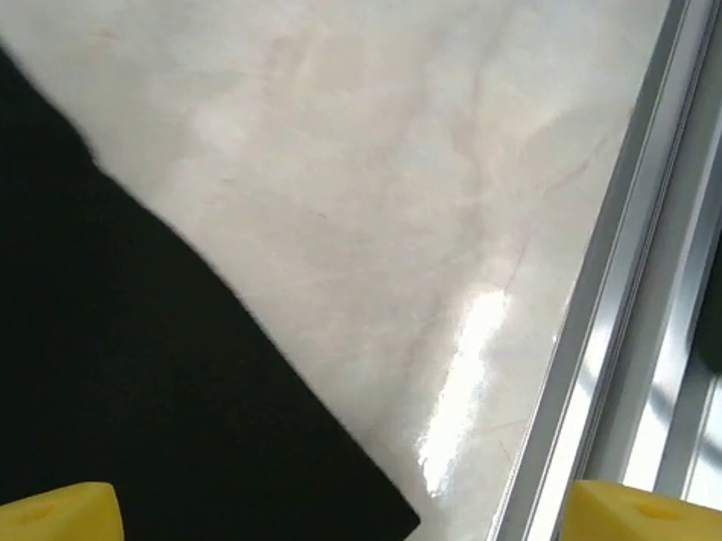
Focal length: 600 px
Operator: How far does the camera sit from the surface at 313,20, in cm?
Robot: It's about 15.8 centimeters away.
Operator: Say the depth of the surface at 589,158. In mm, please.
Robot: I'd say 168 millimeters.
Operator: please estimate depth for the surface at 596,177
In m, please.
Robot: It's roughly 0.167 meters from the lens.
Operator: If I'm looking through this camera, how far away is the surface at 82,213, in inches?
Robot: Somewhere near 5.4 inches.
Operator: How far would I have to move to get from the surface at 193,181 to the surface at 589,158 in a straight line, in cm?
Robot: approx 10.6 centimeters
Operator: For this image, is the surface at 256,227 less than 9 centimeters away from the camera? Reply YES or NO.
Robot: NO
